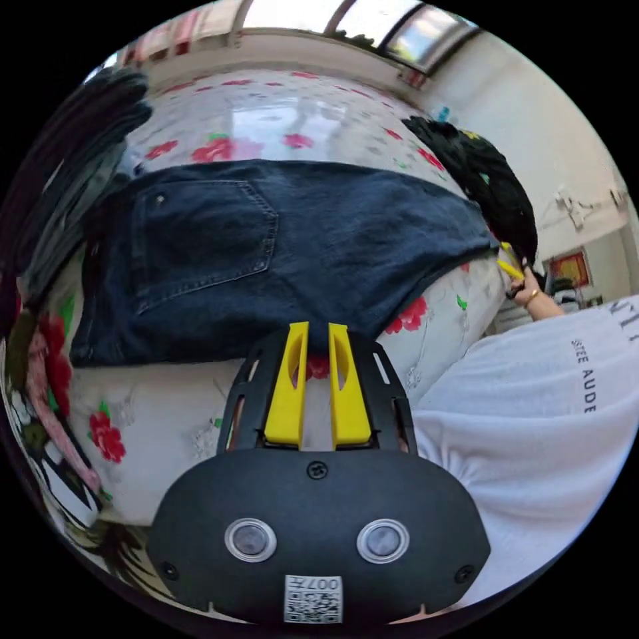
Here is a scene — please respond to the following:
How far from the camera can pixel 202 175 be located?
167 mm

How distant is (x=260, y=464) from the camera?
0.046m

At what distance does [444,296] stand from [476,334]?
111mm

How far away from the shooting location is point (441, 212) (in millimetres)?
312

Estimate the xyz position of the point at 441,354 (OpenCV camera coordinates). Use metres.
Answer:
(0.180, 0.042, 0.247)

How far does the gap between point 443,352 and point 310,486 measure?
27.9 centimetres

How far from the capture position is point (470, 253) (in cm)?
31.8

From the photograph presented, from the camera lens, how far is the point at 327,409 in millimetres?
175

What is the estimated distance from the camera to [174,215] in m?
0.147

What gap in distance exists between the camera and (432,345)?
24.3cm

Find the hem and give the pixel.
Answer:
[486,173]

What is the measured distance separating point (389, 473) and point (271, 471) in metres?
0.035

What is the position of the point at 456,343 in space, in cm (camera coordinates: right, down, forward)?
(21.7, 2.8, 25.6)

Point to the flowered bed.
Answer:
(166, 426)

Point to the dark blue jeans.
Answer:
(279,253)

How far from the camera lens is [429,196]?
318 mm

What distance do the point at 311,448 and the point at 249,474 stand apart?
142 millimetres
